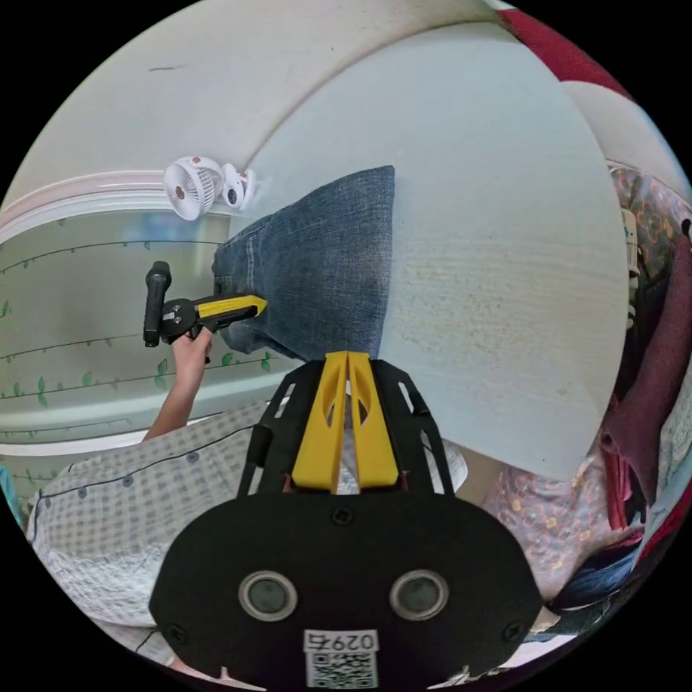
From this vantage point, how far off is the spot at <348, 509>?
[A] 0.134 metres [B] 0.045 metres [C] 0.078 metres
[B]
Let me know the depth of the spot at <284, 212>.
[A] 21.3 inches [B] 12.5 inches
[B]
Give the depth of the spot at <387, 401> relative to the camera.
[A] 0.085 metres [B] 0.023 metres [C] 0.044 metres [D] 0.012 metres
[A]
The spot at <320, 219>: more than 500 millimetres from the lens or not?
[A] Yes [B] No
[B]
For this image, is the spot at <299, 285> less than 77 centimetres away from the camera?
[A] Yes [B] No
[A]
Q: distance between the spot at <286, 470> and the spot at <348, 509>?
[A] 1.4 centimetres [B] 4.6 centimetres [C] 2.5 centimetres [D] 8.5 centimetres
[C]
